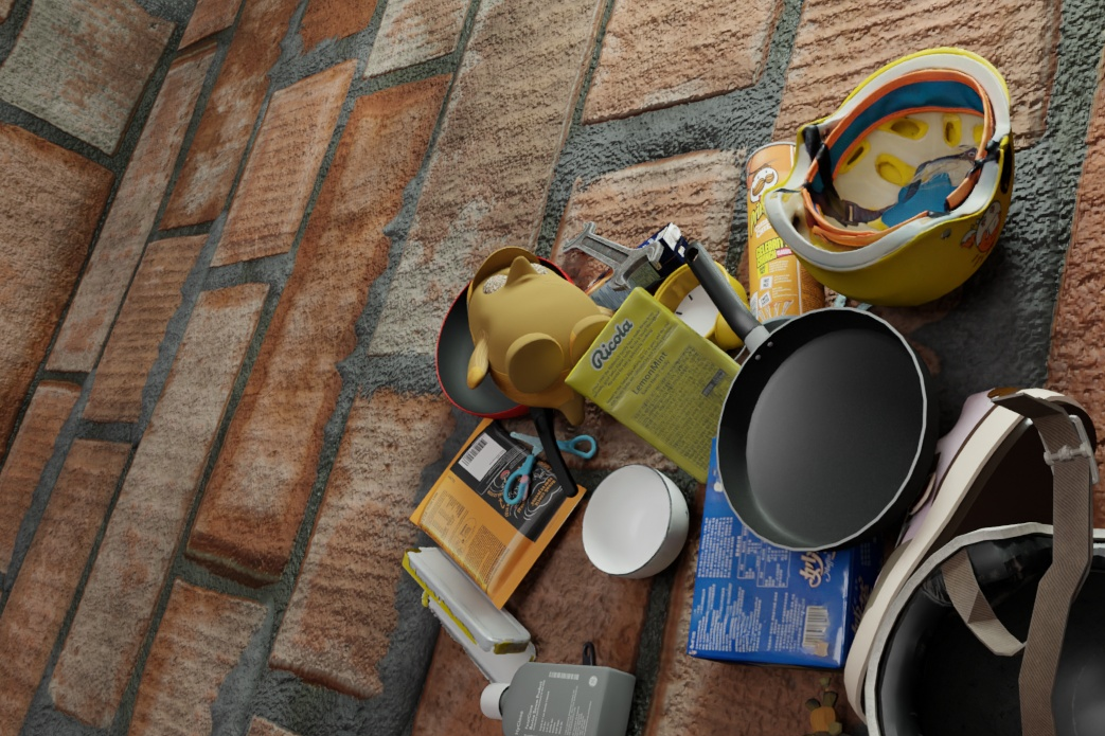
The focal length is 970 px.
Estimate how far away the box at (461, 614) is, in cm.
108.7
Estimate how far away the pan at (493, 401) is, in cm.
115.2
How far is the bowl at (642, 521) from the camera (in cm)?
97.7
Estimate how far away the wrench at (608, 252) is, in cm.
112.8
